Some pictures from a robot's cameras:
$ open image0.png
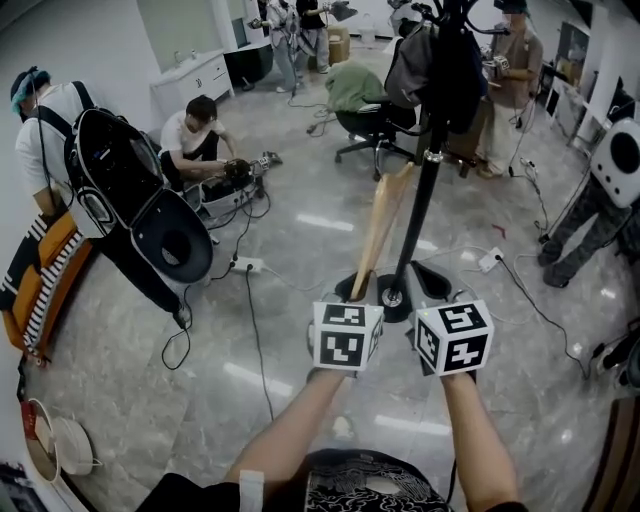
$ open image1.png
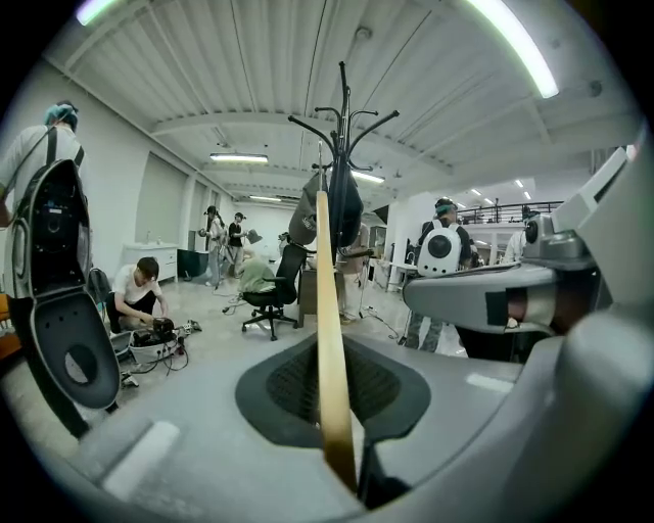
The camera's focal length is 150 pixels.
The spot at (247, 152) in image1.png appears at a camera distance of 9 feet.
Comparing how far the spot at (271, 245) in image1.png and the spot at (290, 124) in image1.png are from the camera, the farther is the spot at (271, 245) in image1.png.
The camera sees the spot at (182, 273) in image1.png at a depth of 9 feet.
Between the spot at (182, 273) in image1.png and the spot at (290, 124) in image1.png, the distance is 12 feet.
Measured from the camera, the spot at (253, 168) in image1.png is 11 feet away.
